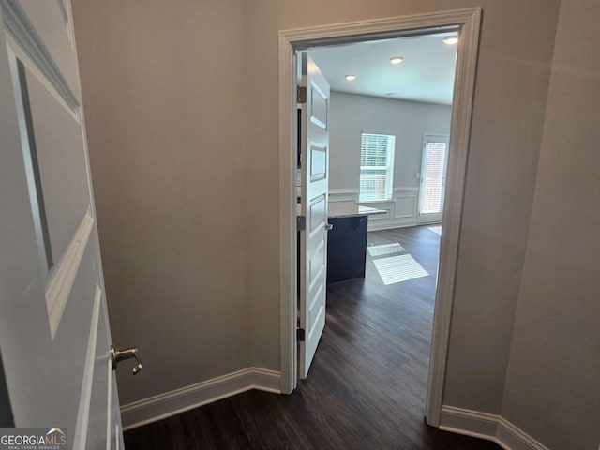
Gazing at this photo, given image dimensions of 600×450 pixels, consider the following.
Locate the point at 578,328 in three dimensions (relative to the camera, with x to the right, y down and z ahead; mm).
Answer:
(1192, 443, 1354)

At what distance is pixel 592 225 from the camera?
128 centimetres

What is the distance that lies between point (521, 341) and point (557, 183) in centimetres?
77

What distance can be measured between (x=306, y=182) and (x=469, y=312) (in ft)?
3.73

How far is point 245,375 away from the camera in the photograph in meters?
2.06

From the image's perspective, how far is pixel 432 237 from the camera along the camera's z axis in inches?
251

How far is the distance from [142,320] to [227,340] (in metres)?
0.52

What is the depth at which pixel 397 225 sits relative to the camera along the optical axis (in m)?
7.25

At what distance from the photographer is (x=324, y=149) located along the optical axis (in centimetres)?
246

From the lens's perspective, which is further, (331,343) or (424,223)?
(424,223)

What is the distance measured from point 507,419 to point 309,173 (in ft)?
5.61

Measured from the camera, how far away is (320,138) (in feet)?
7.38

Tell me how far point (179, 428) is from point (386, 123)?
20.8 ft

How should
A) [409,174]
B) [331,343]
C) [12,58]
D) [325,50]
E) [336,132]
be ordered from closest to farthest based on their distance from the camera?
[12,58]
[331,343]
[325,50]
[336,132]
[409,174]

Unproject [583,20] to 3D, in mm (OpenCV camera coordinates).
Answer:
(1119, -809, 1251)

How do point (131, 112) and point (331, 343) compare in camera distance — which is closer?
point (131, 112)

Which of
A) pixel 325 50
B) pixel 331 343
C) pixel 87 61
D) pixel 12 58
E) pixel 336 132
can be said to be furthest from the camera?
pixel 336 132

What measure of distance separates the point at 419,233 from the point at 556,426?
17.9ft

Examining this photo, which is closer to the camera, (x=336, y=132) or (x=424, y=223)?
(x=336, y=132)

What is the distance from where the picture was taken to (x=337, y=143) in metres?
6.09

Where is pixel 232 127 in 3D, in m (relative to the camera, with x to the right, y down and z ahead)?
(-0.38, -0.54, 1.77)

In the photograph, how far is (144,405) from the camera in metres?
1.78

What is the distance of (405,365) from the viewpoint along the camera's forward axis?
237 cm
